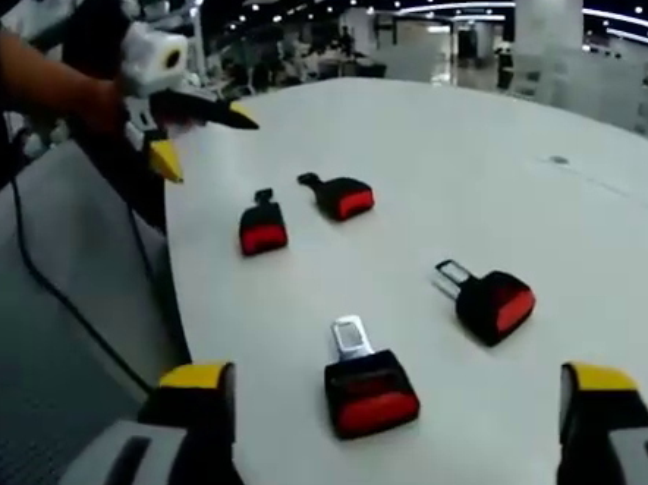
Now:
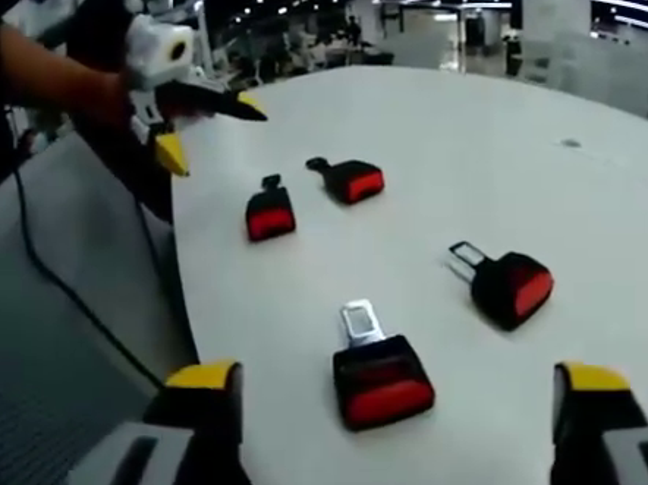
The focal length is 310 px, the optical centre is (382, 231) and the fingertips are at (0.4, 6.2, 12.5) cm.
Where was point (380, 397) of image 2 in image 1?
[369, 408]
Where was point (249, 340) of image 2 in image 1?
[243, 352]
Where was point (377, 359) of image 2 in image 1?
[366, 372]
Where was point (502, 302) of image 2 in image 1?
[484, 319]
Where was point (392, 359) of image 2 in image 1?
[380, 372]
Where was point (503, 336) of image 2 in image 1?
[485, 351]
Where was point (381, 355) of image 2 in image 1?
[371, 368]
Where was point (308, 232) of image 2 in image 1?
[300, 248]
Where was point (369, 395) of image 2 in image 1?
[358, 405]
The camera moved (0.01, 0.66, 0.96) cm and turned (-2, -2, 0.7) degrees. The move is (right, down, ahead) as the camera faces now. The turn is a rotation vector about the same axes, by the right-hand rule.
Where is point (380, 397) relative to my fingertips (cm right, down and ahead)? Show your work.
Same point in image 1: (369, 408)
Lens distortion: too large to triangulate
Depth ≈ 14.4 cm
Right of the camera ≈ -0.1 cm
Down from the camera ≈ 8.6 cm
Offset = (right, down, depth) - fingertips = (-0.1, 8.6, 14.4) - (0.4, 6.2, 12.5) = (-0.5, 2.4, 1.9) cm
Would closing now pinch that exact spot? no
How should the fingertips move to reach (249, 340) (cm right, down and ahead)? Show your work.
Same point in image 1: (243, 352)
Lens distortion: too large to triangulate
Depth ≈ 20.3 cm
Right of the camera ≈ -9.7 cm
Down from the camera ≈ 8.0 cm
Offset = (right, down, depth) - fingertips = (-9.7, 8.0, 20.3) - (0.4, 6.2, 12.5) = (-10.1, 1.8, 7.8) cm
Would closing now pinch that exact spot? no
